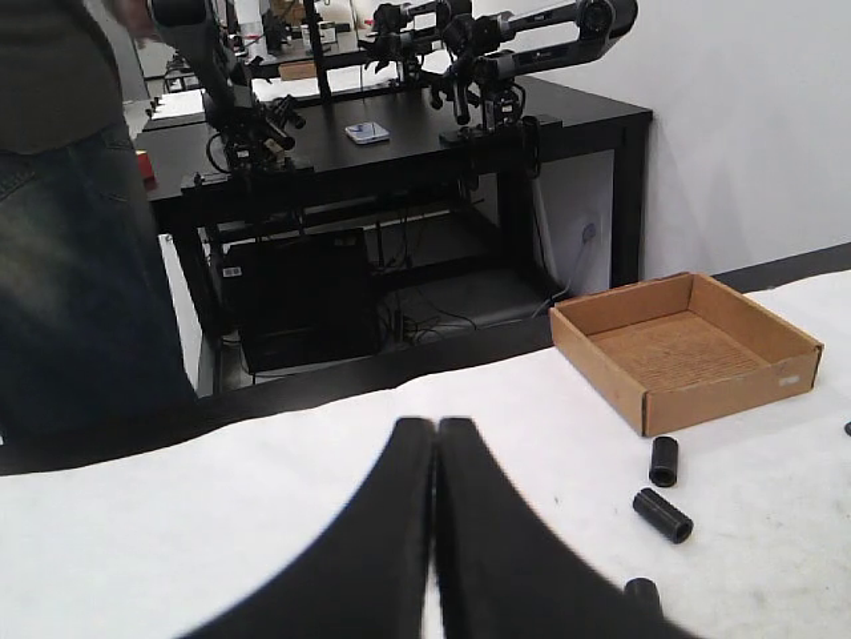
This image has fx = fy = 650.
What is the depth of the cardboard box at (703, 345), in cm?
50.7
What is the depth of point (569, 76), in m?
1.791
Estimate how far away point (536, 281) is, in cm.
227.8
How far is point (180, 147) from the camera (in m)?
1.688
